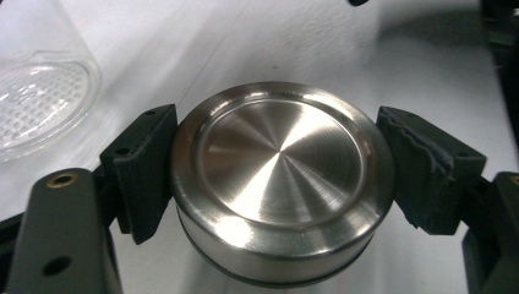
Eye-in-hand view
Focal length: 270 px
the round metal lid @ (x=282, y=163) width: 68 mm
